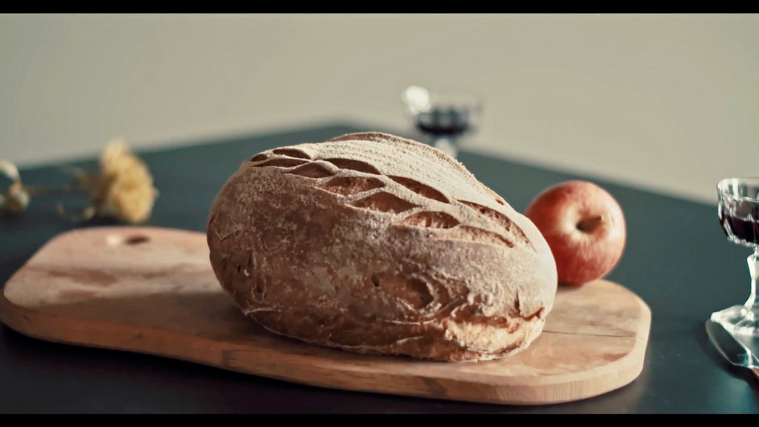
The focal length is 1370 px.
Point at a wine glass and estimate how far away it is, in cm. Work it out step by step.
Pixel: (442, 116)
Endpoints: (402, 97), (475, 128)
Span in the image = √((475 − 402)² + (128 − 97)²) = 79 px
Actual span ≈ 7.9 cm
Distance = focal length × actual span / span in the image = 1370 × 7.9 / 79 = 137.0 cm
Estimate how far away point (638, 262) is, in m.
1.185
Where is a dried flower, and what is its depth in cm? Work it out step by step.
Pixel: (123, 185)
Endpoints: (112, 141), (133, 222)
Span in the image = √((133 − 112)² + (222 − 141)²) = 84 px
Actual span ≈ 7.9 cm
Distance = focal length × actual span / span in the image = 1370 × 7.9 / 84 = 128.8 cm
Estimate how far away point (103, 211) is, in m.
1.283
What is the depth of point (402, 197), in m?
0.936
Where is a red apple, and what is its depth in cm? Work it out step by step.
Pixel: (579, 230)
Endpoints: (557, 184), (604, 275)
Span in the image = √((604 − 557)² + (275 − 184)²) = 102 px
Actual span ≈ 8.0 cm
Distance = focal length × actual span / span in the image = 1370 × 8.0 / 102 = 107.5 cm
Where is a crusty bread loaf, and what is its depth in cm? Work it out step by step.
Pixel: (381, 251)
Endpoints: (211, 212), (554, 291)
Span in the image = √((554 − 211)² + (291 − 212)²) = 352 px
Actual span ≈ 23.8 cm
Distance = focal length × actual span / span in the image = 1370 × 23.8 / 352 = 92.6 cm
